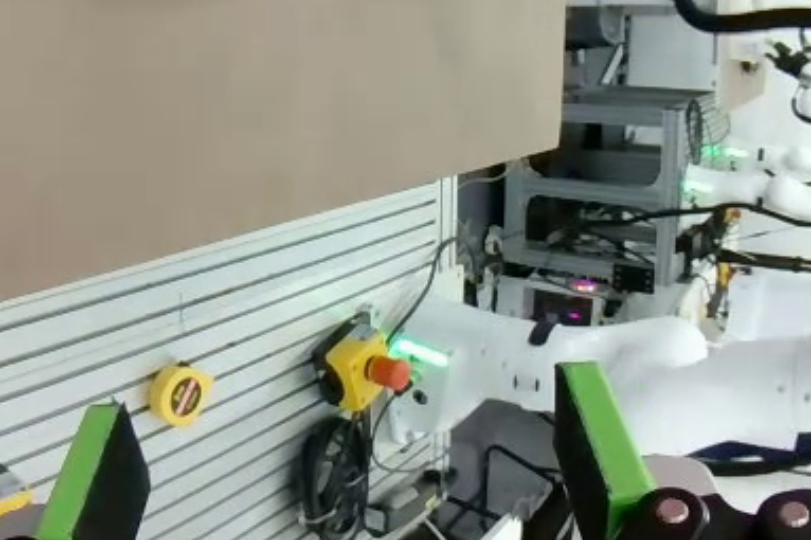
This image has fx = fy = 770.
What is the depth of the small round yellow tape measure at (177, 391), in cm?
75.6
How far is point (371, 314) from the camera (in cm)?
97.6
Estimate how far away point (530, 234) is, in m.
3.058
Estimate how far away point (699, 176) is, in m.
2.448
